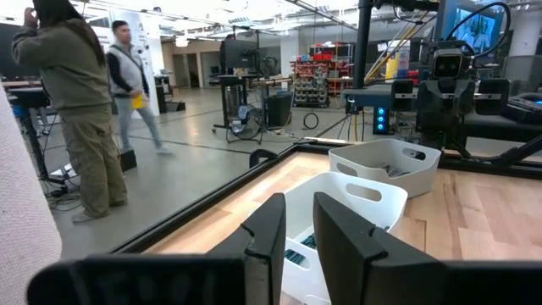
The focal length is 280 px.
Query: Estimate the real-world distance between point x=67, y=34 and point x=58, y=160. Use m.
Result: 1.91 meters
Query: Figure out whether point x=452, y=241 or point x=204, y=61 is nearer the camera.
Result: Point x=452, y=241
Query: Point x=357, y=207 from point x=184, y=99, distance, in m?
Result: 5.86 meters
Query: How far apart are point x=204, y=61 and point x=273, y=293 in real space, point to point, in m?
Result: 5.86 meters
